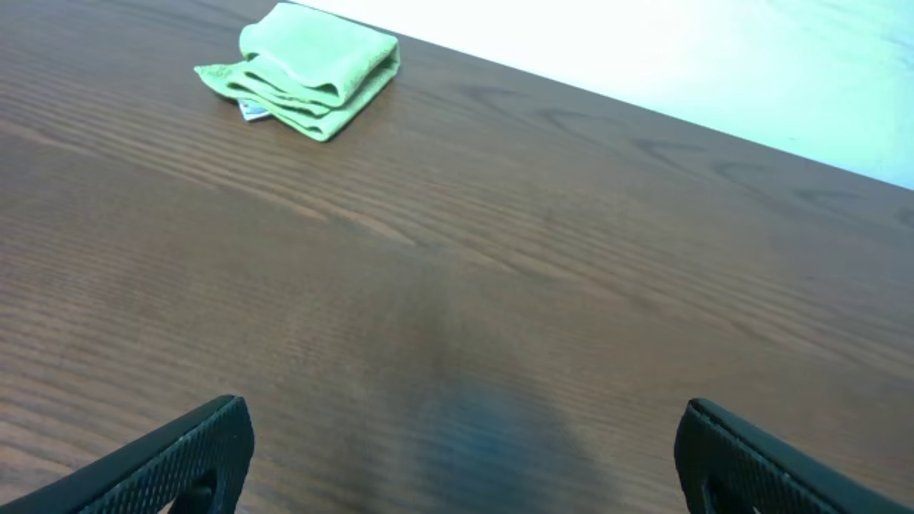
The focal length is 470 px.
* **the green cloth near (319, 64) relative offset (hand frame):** 5 in to the left; 2 in up; 14 in forward
